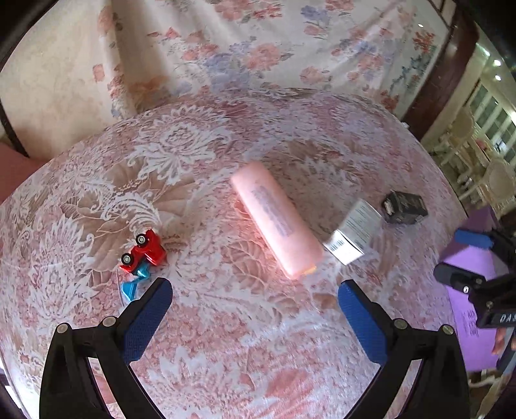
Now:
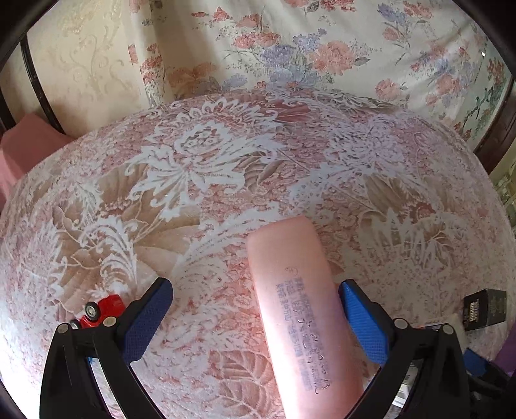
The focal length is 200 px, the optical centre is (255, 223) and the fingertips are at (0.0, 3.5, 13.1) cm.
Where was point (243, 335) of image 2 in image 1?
[236, 232]
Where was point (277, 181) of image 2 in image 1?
[235, 152]
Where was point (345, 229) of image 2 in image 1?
[279, 169]
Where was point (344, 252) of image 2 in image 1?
[281, 180]
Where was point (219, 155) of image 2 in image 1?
[195, 143]
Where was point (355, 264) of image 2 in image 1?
[289, 185]
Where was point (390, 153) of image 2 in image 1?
[306, 124]
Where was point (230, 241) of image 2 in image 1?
[216, 186]
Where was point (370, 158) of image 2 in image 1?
[291, 130]
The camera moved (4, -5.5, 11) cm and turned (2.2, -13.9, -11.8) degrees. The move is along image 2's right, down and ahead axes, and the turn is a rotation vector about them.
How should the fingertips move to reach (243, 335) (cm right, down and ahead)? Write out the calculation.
Same point in image 1: (236, 232)
Lens distortion: too large to triangulate
Depth by eye ~ 11.8 cm
Right of the camera ~ -0.8 cm
Down from the camera ~ 7.4 cm
Offset = (right, down, depth) - fingertips = (-0.8, 7.4, 11.8) - (0.0, 3.5, 13.1) = (-0.8, 3.9, -1.3) cm
Between the fingers? no
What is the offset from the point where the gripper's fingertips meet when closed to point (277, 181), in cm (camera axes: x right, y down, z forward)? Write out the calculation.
Same point in image 1: (235, 152)
Lens distortion: too large to triangulate
Depth by eye ~ 17.5 cm
Right of the camera = (x - centre x) * depth / focal length = (277 - 255) * 17.5 / 200 = 1.9 cm
Down from the camera = (y - centre y) * depth / focal length = (181 - 223) * 17.5 / 200 = -3.7 cm
Offset = (right, down, depth) - fingertips = (1.9, -3.7, 17.5) - (0.0, 3.5, 13.1) = (1.9, -7.2, 4.4) cm
Between the fingers? no
